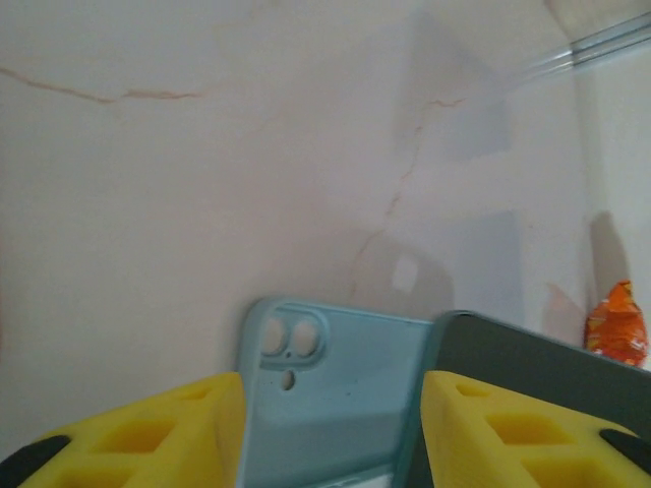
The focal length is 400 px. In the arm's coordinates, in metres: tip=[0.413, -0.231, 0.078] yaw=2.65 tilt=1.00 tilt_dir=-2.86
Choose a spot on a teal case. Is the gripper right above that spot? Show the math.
Teal case: pixel (333, 421)
Going straight down, the gripper lands at: (201, 372)
Gap right in the image ≈ 0.064 m
Gap up in the image ≈ -0.027 m
Image right, in the arm's axes = (cos(yaw), sin(yaw)) = (cos(2.65), sin(2.65)) = (-0.882, 0.472)
Image up, in the arm's axes = (-sin(yaw), cos(yaw)) = (-0.472, -0.882)
Move = gap right × image right + gap up × image up = 0.064 × (-0.882, 0.472) + (-0.027) × (-0.472, -0.882) = (-0.044, 0.054) m
Target = tip + move = (0.413, -0.231) + (-0.044, 0.054) = (0.369, -0.177) m
Length of the move = √((-0.044)² + 0.054²) = 0.070 m
Lined up (within 0.02 m)? 0.070 ≥ 0.02, so no
